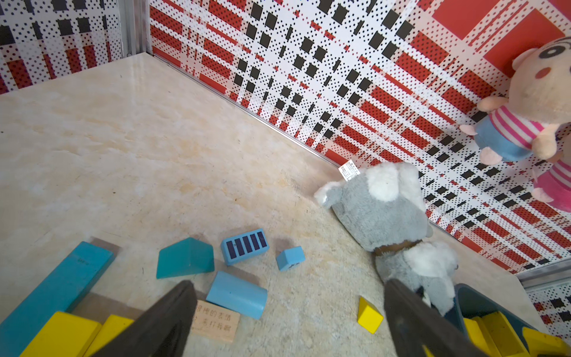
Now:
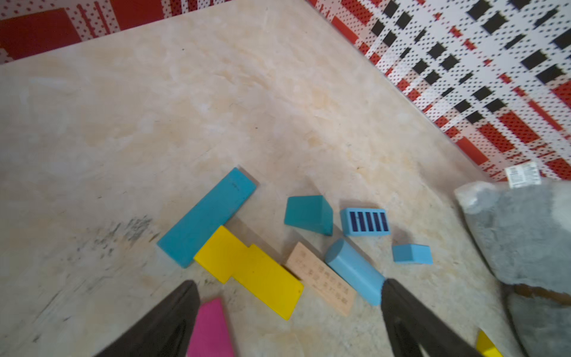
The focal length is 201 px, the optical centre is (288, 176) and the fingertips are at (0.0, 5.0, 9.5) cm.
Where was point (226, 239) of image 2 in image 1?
[65, 326]
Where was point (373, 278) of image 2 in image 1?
[254, 294]
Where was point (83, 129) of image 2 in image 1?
out of view
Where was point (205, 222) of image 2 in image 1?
[38, 314]
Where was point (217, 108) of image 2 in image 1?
[58, 184]
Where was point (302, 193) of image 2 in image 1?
[175, 241]
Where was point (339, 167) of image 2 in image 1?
[216, 204]
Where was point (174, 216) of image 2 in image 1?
out of view
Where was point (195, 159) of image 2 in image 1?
[26, 248]
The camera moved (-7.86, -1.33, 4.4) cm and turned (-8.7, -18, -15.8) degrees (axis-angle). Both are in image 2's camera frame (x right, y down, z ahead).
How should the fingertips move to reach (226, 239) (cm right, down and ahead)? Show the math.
In image 1: (65, 326)
Lens distortion: small
Corrected for the turn = (65, 326) rotated by (8.7, 18, 15.8) degrees = (163, 217)
Shift in x = 163 − 226 = -63 px
Pixels from centre = 163 − 288 = -125 px
Depth = (focal length × move right − pixels from centre × move ahead) ÷ shift = (201 × (-7.86) − (-125) × 4.4) ÷ (-63) = (-1579.86 − (-550)) ÷ (-63) = -1029.86 ÷ (-63) = 16.3 cm
Right of the camera ≈ -5.0 cm
Down from the camera ≈ 4.8 cm
Offset = (right, down, depth) − fingertips = (-5.0, 4.8, 16.3) − (0.0, 5.0, 9.5) = (-5.0, -0.2, 6.8) cm
Between the fingers? no
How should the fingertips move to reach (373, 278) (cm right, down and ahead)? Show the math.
In image 1: (254, 294)
Lens distortion: small
Corrected for the turn = (254, 294) rotated by (8.7, 18, 15.8) degrees = (293, 250)
Shift in x = 293 − 373 = -80 px
Pixels from centre = 293 − 288 = 5 px
Depth = (focal length × move right − pixels from centre × move ahead) ÷ shift = (201 × (-7.86) − 5 × 4.4) ÷ (-80) = (-1579.86 − 22) ÷ (-80) = -1601.86 ÷ (-80) = 20.0 cm
Right of the camera ≈ 8.5 cm
Down from the camera ≈ 9.5 cm
Offset = (right, down, depth) − fingertips = (8.5, 9.5, 20.0) − (0.0, 5.0, 9.5) = (8.5, 4.5, 10.5) cm
Between the fingers? no
